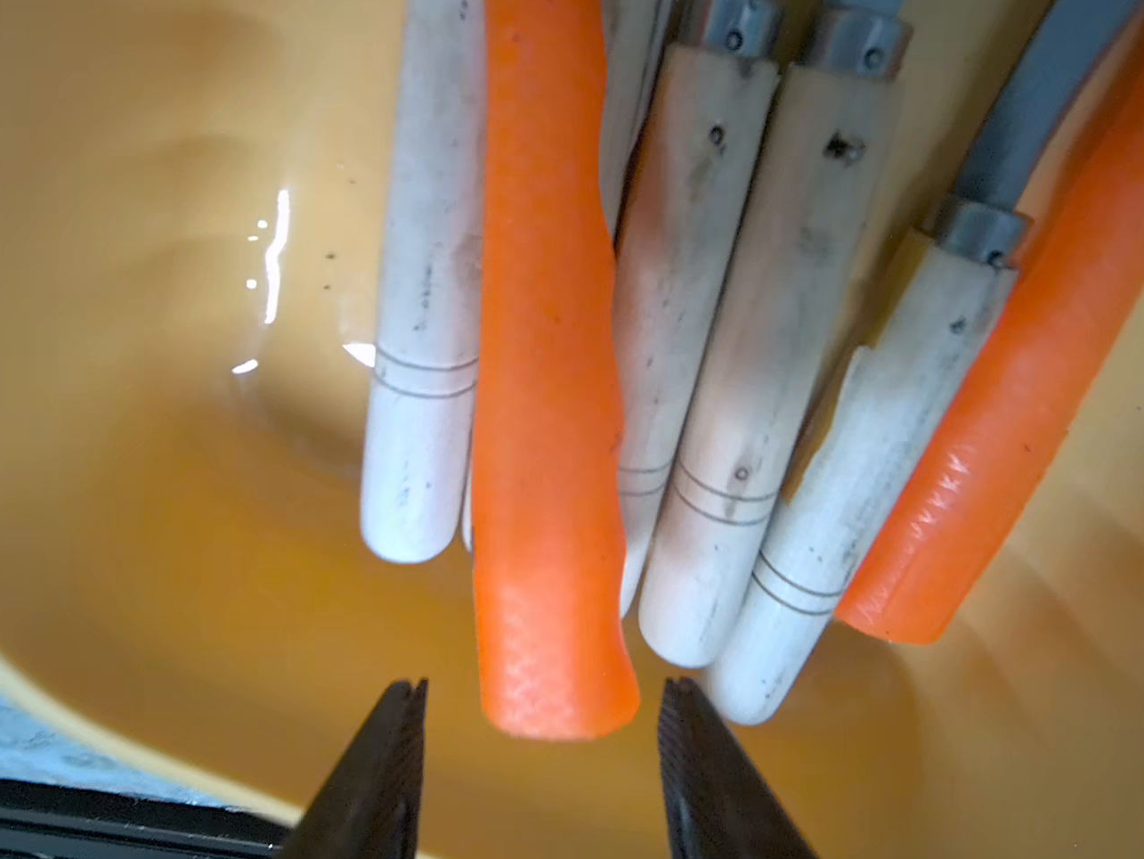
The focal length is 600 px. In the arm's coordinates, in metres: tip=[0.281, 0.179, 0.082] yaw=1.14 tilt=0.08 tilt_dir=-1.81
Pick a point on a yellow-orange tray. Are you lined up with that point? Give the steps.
Yellow-orange tray: pixel (30, 398)
Going straight down, the gripper lands at: (540, 625)
Error right in the picture: about -0.085 m
Error up in the picture: about 0.039 m
Picture right, in the arm's axes = (cos(yaw), sin(yaw)) = (cos(1.14), sin(1.14)) = (0.418, 0.909)
Picture up, in the arm's axes = (-sin(yaw), cos(yaw)) = (-0.909, 0.418)
Move = error right * picture right + error up * picture up = -0.085 * (0.418, 0.909) + 0.039 * (-0.909, 0.418) = (-0.071, -0.061) m
Target = tip + move = (0.281, 0.179) + (-0.071, -0.061) = (0.210, 0.118) m
Length of the move = sqrt((-0.071)^2 + (-0.061)^2) = 0.094 m
Lined up (within 0.02 m)? 0.094 >= 0.02, so no
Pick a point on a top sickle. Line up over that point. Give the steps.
Top sickle: pixel (545, 304)
Going straight down, the gripper lands at: (540, 625)
Error right in the picture: about 0.000 m
Error up in the picture: about 0.053 m
Picture right, in the arm's axes = (cos(yaw), sin(yaw)) = (cos(1.14), sin(1.14)) = (0.418, 0.909)
Picture up, in the arm's axes = (-sin(yaw), cos(yaw)) = (-0.909, 0.418)
Move = error right * picture right + error up * picture up = 0.000 * (0.418, 0.909) + 0.053 * (-0.909, 0.418) = (-0.048, 0.022) m
Target = tip + move = (0.281, 0.179) + (-0.048, 0.022) = (0.233, 0.201) m
Length of the move = sqrt((-0.048)^2 + 0.022^2) = 0.053 m
Lined up before moving (within 0.02 m)? 0.053 >= 0.02, so no
